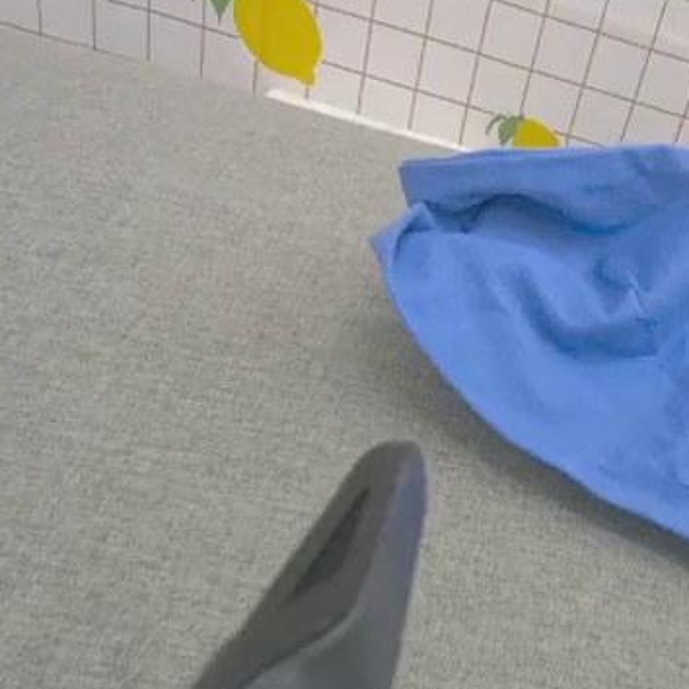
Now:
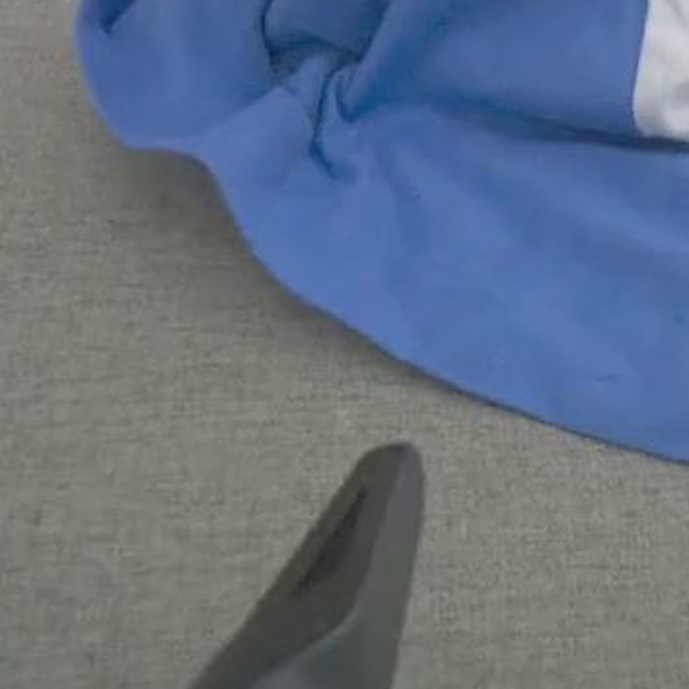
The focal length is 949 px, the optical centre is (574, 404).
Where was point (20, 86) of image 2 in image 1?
[170, 228]
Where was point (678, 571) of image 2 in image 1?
out of view
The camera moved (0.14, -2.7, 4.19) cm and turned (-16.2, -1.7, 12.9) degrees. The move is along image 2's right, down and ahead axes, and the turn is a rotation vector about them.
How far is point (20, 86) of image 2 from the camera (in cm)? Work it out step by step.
Match in image 1: (170, 228)
Lens distortion: too large to triangulate
Estimated depth ≈ 22.6 cm
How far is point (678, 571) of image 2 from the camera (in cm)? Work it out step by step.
Match in image 1: out of view, so can't triangulate
Estimated depth ≈ 16.2 cm
